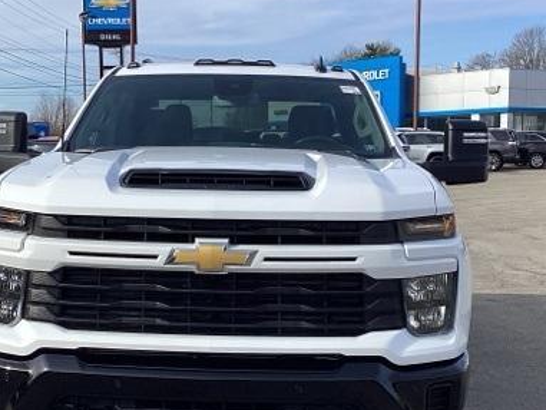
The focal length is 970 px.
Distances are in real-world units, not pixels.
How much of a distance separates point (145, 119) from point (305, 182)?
1.69m

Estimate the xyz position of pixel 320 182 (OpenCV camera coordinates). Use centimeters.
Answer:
(19, -9, 398)

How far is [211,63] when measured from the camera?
6148 mm

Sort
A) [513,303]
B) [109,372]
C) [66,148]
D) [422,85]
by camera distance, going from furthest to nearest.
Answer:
[422,85] > [513,303] > [66,148] > [109,372]

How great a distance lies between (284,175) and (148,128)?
156 cm

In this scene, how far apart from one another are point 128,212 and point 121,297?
34cm

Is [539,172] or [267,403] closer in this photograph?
[267,403]

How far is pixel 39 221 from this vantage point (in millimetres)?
3807

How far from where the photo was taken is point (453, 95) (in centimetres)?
6697

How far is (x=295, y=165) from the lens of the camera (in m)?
4.18

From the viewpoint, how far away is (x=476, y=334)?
8.43m

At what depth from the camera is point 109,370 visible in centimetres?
366

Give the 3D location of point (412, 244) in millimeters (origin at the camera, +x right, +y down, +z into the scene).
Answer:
(548, 157, 3868)

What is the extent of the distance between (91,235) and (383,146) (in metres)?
2.01

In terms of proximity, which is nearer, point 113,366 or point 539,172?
point 113,366

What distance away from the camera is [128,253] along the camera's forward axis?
3726 mm

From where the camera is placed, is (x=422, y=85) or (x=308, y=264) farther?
(x=422, y=85)

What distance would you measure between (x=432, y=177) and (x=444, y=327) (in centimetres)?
91

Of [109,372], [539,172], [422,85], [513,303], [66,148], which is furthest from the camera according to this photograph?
[422,85]

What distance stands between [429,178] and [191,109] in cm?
158

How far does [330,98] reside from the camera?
566 cm

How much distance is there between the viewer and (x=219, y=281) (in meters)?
3.75

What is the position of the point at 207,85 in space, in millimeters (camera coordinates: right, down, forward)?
(-379, -681, 5622)
